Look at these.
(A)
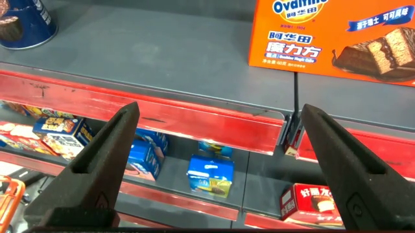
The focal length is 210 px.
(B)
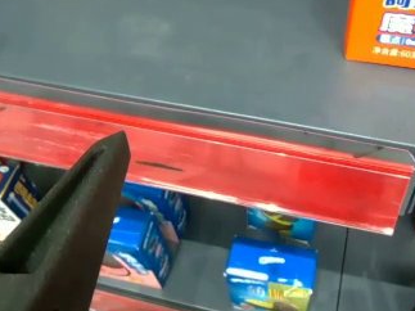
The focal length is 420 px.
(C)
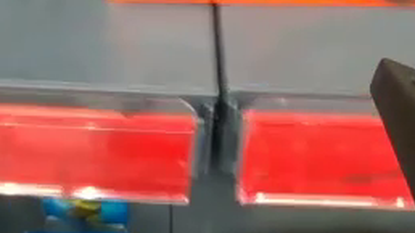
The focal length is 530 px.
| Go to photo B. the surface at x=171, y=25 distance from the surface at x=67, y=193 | 19.9 centimeters |
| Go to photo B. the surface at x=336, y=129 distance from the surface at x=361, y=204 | 4.4 centimeters |
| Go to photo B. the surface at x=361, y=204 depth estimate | 22.0 centimeters |
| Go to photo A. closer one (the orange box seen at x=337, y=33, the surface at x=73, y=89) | the orange box seen at x=337, y=33 |
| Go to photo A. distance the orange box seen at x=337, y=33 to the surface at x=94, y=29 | 29.3 centimeters |
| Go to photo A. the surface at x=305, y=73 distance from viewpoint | 24.0 centimeters |
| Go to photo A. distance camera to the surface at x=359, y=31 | 19.1 centimeters |
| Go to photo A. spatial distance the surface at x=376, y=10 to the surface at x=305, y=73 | 8.1 centimeters |
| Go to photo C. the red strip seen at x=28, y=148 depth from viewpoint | 22.4 centimeters |
